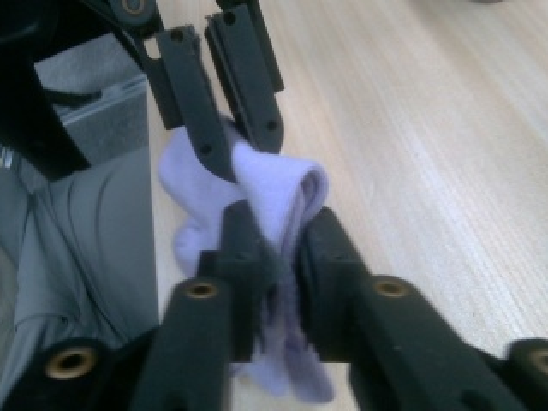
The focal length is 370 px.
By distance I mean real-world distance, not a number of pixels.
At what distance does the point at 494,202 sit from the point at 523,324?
5.0 cm

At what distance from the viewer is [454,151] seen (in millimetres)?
182

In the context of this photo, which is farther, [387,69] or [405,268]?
[387,69]

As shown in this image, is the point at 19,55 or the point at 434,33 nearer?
the point at 434,33

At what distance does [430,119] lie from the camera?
192mm

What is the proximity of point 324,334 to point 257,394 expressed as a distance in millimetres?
91

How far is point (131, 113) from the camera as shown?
945 mm

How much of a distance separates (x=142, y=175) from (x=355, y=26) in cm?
18.9

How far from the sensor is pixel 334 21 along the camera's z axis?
240 mm

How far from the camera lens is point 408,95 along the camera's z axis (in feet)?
0.662

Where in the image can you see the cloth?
(281,201)

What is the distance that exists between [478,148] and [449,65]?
0.053 meters

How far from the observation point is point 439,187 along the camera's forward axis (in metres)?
0.175

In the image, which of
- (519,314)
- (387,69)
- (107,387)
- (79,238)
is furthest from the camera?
(79,238)

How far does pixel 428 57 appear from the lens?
21.0 centimetres

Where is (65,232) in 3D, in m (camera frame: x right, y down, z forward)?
(-0.181, 0.023, 0.308)

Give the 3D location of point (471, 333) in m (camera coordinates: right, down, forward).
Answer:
(0.074, 0.048, 0.147)

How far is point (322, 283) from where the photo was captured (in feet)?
0.243
